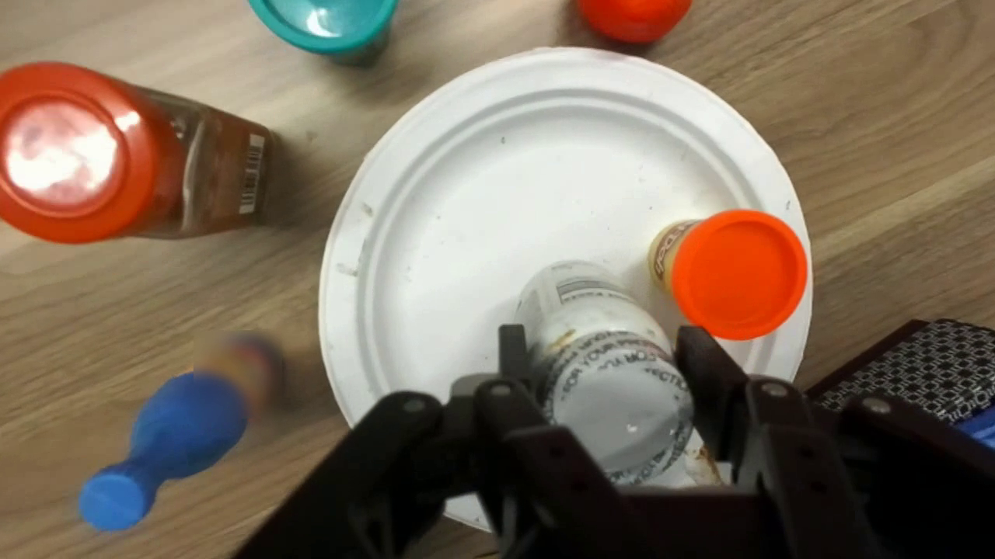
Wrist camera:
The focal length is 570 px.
Suppose a depth sensor read the lid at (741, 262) as exactly as far away as the white bottle at (616, 394), and the reading for the white bottle at (616, 394) was accurate. Was the reading for the lid too high or too low? -> too low
A hand reaching in from which edge of the photo is less likely to knock the lid, left or right? -> left
Suppose a sound pulse were emitted from the camera. Which would it hit later, the white bottle at (616, 394) or the lid? -> the lid
